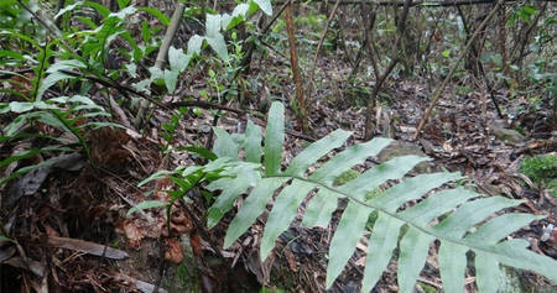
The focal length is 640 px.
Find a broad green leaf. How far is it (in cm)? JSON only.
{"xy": [353, 208], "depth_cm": 85.8}
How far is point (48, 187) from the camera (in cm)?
95.2
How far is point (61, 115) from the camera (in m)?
0.92
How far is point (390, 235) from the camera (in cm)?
82.3
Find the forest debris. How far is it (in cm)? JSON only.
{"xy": [87, 247], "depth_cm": 92.0}
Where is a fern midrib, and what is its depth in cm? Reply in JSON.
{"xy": [389, 214], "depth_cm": 84.9}
